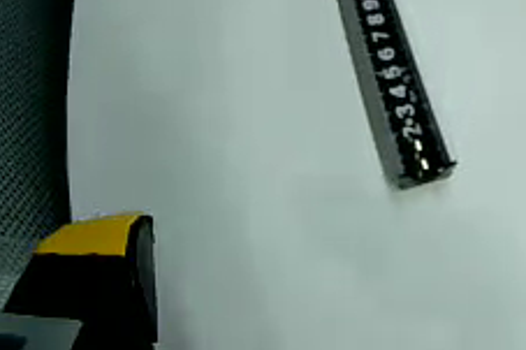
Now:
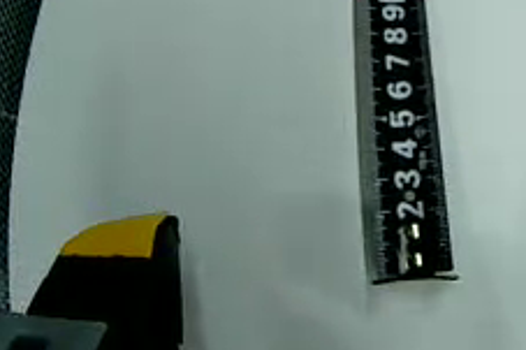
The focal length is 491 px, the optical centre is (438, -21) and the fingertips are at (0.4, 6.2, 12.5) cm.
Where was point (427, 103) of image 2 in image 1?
[407, 58]
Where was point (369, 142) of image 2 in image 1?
[375, 102]
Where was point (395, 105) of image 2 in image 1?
[385, 64]
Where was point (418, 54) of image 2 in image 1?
[394, 28]
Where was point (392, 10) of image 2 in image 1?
[370, 3]
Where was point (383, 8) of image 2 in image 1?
[363, 2]
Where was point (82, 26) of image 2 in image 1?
[112, 58]
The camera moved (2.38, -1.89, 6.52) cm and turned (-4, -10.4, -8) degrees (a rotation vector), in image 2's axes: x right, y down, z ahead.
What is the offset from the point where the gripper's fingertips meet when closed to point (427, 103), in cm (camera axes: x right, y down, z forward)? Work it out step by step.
In image 1: (407, 58)
Lens distortion: small
With the camera's turn undone = (407, 58) rotated by (4, 10.4, 8) degrees = (488, 25)
Parallax in y = 25 - 103 = -78 px
Pixels from centre = 25 - (-21) = 46 px
Depth = (focal length * move down - pixels from centre * move ahead) / parallax = (491 * (-1.89) - 46 * 6.52) / (-78) = (-927.99 - 299.92) / (-78) = -1227.91 / (-78) = 15.7 cm
Right of the camera = (x - centre x) * depth / focal length = (427 - 438) * 15.7 / 491 = -0.4 cm
Down from the camera = (y - centre y) * depth / focal length = (103 - (-21)) * 15.7 / 491 = 4.0 cm
From the fingertips = (right, down, depth) - fingertips = (-0.4, 4.0, 15.7) - (0.4, 6.2, 12.5) = (-0.8, -2.2, 3.2) cm
Between the fingers? no
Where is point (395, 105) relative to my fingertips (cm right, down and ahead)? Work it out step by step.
In image 1: (385, 64)
Lens distortion: small
With the camera's turn undone = (385, 64) rotated by (4, 10.4, 8) degrees = (465, 27)
Parallax in y = 27 - 105 = -78 px
Pixels from centre = 27 - (-21) = 48 px
Depth = (focal length * move down - pixels from centre * move ahead) / parallax = (491 * (-1.89) - 48 * 6.52) / (-78) = (-927.99 - 312.96) / (-78) = -1240.95 / (-78) = 15.9 cm
Right of the camera ≈ -1.5 cm
Down from the camera ≈ 4.2 cm
From the fingertips = (right, down, depth) - fingertips = (-1.5, 4.2, 15.9) - (0.4, 6.2, 12.5) = (-1.9, -2.0, 3.4) cm
Between the fingers? no
